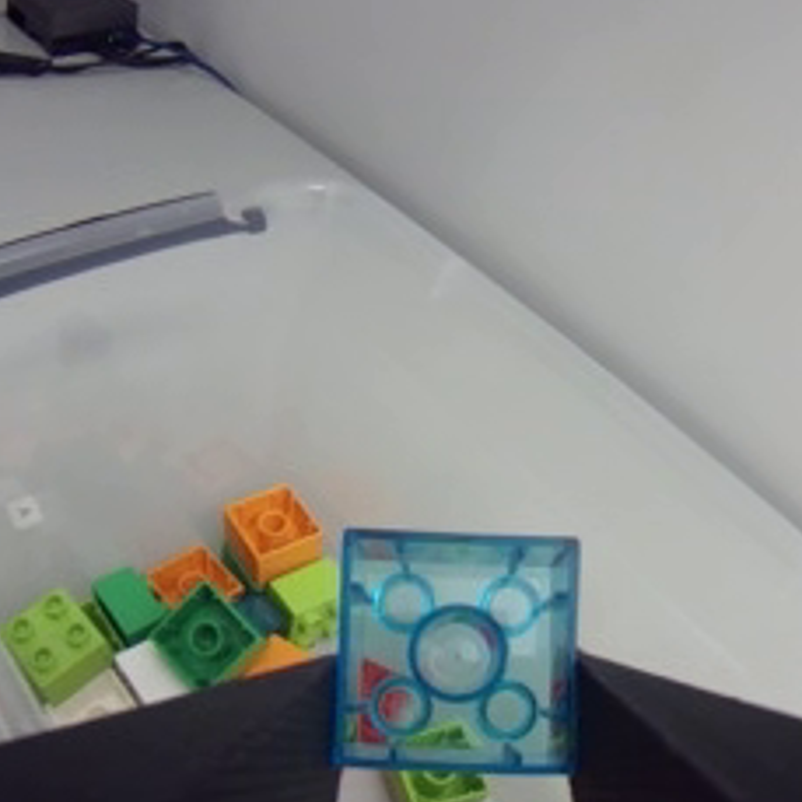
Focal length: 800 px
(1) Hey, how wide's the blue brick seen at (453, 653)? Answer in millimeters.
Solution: 30 mm.
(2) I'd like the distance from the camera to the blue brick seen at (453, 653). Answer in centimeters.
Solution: 9.9 cm.
